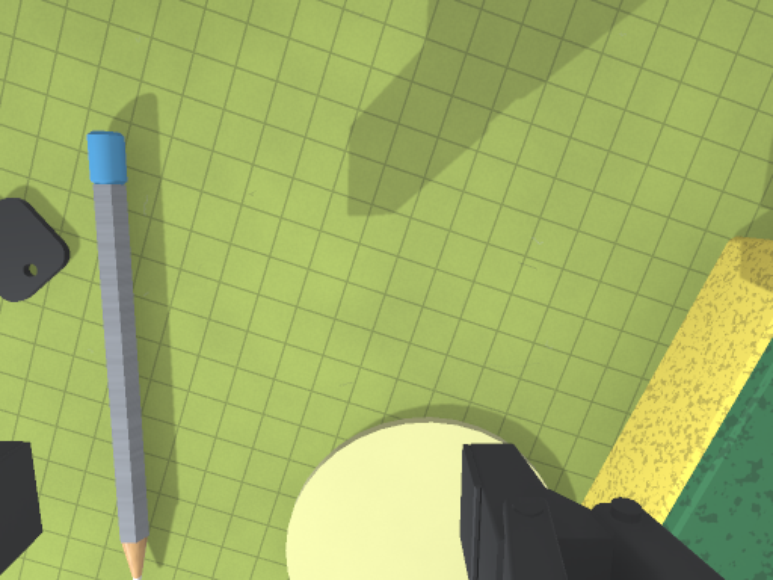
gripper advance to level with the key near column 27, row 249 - 5.1 cm.
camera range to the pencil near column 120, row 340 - 15.2 cm.
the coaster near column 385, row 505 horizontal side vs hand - Right.
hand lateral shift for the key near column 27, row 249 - 7.4 cm to the left.
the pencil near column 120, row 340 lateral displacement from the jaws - 4.7 cm to the left.
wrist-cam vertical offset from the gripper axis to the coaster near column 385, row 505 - 3.6 cm down.
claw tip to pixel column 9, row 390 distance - 10.1 cm.
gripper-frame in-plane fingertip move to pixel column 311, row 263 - 0.6 cm to the right / 3.9 cm up.
